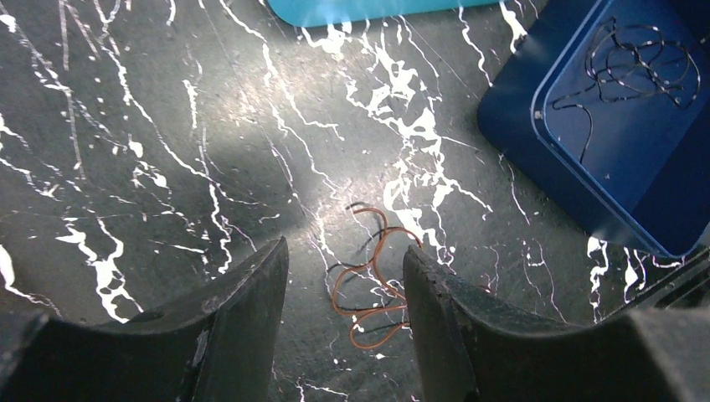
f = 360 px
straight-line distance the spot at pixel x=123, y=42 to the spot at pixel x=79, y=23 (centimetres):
2.1
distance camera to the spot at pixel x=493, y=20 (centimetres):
25.3
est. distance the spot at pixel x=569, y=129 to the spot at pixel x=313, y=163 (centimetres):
20.6
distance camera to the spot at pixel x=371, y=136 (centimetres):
24.3
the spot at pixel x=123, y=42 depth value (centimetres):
19.5
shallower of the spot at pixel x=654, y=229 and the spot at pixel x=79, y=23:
spot at pixel x=79, y=23
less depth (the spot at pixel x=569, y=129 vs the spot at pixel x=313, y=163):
spot at pixel x=313, y=163
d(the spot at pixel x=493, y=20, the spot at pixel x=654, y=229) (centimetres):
21.5
